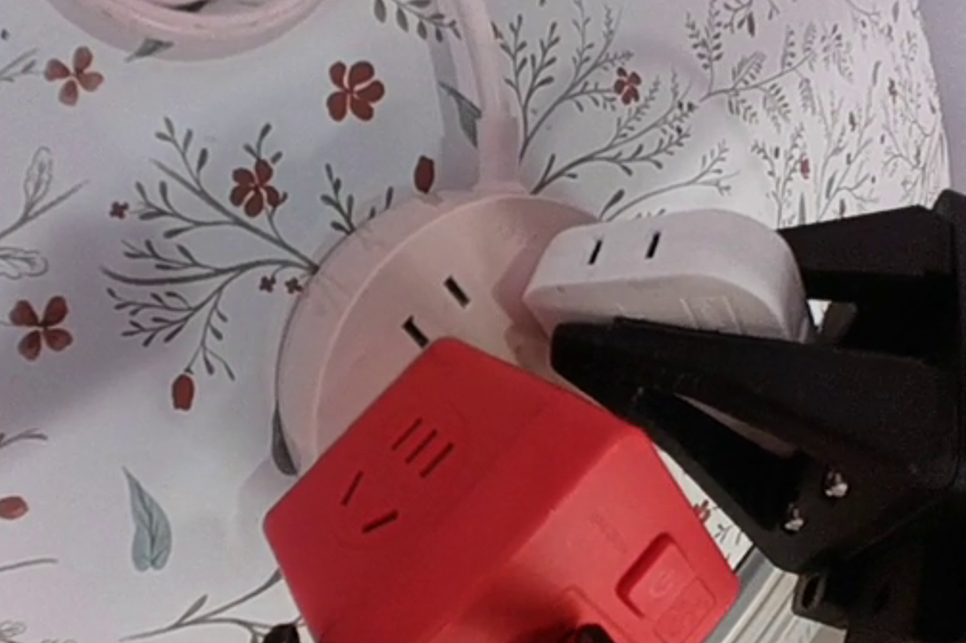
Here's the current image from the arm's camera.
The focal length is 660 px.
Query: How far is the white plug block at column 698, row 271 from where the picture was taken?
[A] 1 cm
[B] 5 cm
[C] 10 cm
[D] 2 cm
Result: C
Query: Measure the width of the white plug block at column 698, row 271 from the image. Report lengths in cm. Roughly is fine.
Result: 2 cm.
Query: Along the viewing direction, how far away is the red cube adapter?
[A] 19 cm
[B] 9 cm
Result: B
